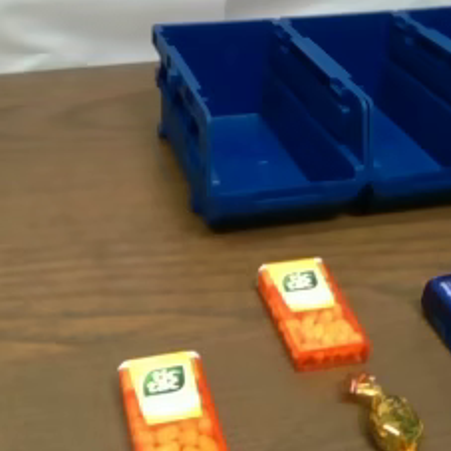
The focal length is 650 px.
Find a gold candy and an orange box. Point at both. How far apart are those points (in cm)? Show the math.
Gold candy: pixel (396, 428), depth ≈ 26.9 cm
Orange box: pixel (175, 428), depth ≈ 27.2 cm
Difference in the image plane ≈ 9.2 cm
Depth difference = 27.2 - 26.9 = 0.3 cm
Distance = √(difference in the image plane² + depth difference²) = √(9.2² + 0.3²) = 9.2 cm
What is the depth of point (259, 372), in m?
0.308
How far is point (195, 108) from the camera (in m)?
0.382
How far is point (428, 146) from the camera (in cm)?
45.9
